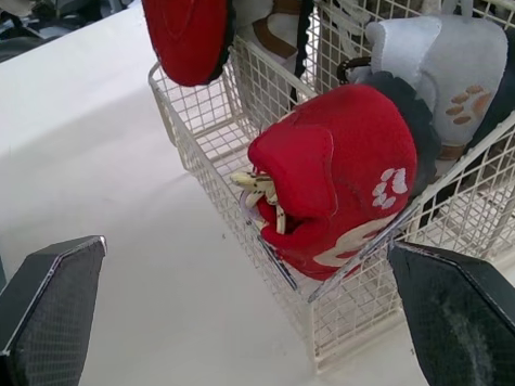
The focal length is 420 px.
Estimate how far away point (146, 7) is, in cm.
28.4
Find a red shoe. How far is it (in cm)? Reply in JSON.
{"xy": [189, 8], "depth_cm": 26.7}
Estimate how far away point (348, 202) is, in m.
0.182
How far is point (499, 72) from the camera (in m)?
0.181
